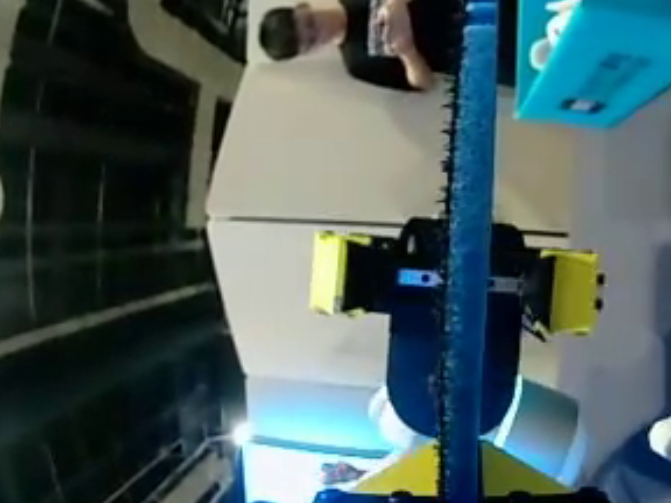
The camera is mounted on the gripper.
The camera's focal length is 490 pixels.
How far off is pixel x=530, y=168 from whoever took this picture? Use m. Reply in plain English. The depth of pixel x=530, y=168 is 1.60 meters.
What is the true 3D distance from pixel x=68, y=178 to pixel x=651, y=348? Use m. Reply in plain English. The real-world distance between pixel x=68, y=178 and pixel x=651, y=348 is approximately 4.91 meters.
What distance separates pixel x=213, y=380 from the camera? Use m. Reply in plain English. The camera is separated from pixel x=213, y=380 by 6.18 meters.
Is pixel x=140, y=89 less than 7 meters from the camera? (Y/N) Y
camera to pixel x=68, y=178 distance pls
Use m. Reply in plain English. The scene depth at pixel x=68, y=178 is 4.25 meters.
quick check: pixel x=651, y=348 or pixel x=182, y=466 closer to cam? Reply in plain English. Out of pixel x=651, y=348 and pixel x=182, y=466, closest to the camera is pixel x=651, y=348.
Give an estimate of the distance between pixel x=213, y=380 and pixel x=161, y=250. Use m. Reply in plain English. Measured in 3D, the distance from pixel x=213, y=380 to pixel x=161, y=250 is 1.86 meters.
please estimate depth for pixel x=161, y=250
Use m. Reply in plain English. From the viewpoint of this photo, pixel x=161, y=250 is 5.44 meters away.
